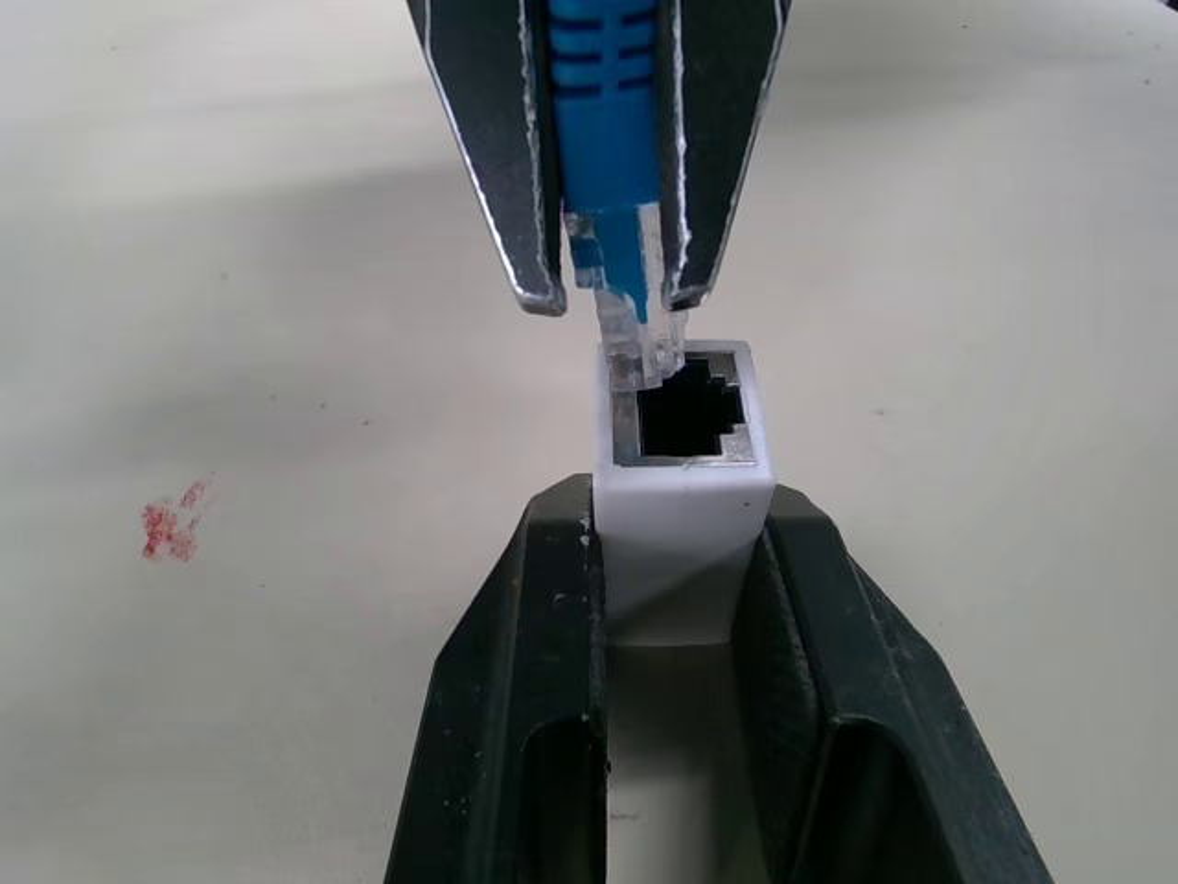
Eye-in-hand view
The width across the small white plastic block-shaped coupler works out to 1.8 cm.
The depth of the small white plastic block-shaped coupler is 7.2 cm.
